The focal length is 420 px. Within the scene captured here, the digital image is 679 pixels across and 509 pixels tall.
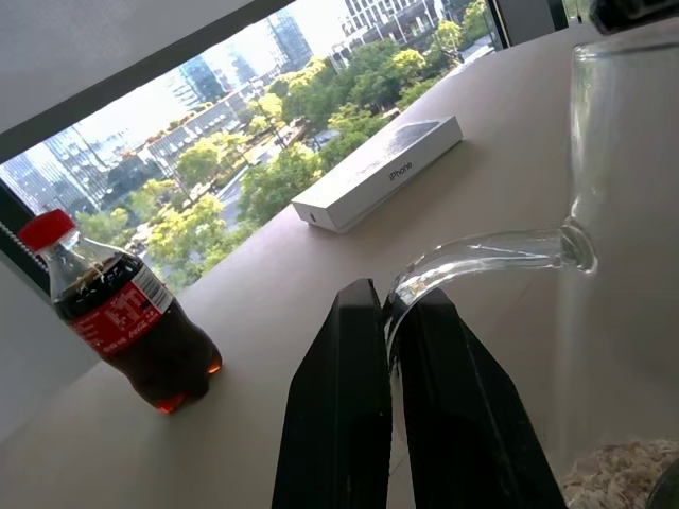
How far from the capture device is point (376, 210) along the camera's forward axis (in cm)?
43.1

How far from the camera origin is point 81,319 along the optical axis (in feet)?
0.878

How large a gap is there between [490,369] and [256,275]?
1.346 ft

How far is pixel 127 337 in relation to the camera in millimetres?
281

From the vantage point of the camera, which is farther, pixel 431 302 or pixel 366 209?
pixel 366 209

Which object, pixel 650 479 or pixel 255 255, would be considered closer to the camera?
pixel 650 479

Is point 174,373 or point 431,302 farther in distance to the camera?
point 174,373

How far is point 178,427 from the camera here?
29.2 centimetres

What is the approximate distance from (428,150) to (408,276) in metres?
0.373

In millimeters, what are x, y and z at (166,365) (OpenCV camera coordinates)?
(-126, 80, 302)

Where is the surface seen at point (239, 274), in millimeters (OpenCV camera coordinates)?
(-119, 23, 493)

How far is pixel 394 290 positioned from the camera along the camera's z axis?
84 mm

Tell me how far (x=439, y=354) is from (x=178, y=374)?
286 millimetres

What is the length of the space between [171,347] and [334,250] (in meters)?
0.173

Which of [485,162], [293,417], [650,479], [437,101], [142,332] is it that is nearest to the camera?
[293,417]

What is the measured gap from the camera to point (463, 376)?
6.4 centimetres

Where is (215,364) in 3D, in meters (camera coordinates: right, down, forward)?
(-0.099, 0.087, 0.332)

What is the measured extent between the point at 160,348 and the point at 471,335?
27.5 centimetres

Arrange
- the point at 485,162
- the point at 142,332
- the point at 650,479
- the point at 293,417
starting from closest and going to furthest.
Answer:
the point at 293,417, the point at 650,479, the point at 142,332, the point at 485,162

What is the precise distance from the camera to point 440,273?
0.085m

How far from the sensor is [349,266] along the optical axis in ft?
1.195

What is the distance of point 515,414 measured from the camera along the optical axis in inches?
2.42

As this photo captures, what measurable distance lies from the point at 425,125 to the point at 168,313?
32.2 centimetres
